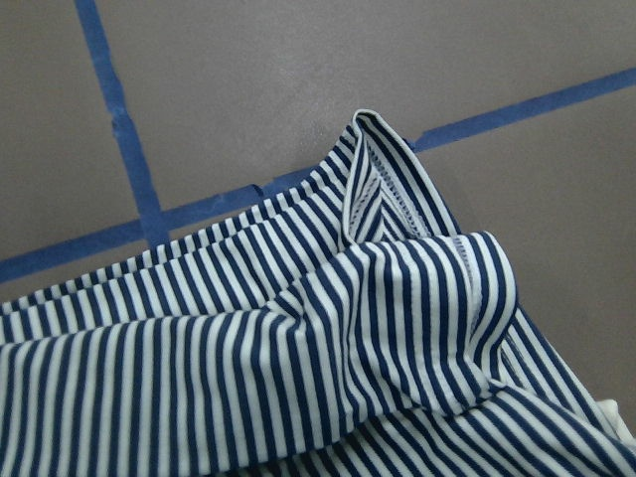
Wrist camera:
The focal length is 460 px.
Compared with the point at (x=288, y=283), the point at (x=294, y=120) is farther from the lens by 3.7 centimetres.
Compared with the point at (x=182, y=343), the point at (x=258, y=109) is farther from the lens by 5.5 centimetres.
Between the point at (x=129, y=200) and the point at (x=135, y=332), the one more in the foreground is the point at (x=135, y=332).
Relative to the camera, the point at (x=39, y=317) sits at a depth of 18.2 centimetres.
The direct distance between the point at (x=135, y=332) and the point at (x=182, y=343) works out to 1.9 centimetres.
